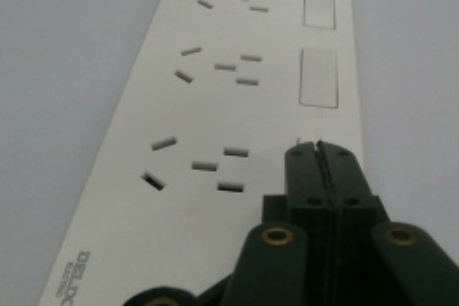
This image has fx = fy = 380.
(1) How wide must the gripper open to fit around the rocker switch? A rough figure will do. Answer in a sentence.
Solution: My estimate is 14 mm.
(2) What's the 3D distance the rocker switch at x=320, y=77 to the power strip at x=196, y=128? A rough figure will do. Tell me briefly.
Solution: Close to 51 mm.
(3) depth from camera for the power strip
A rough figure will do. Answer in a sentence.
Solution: Its depth is about 127 mm.
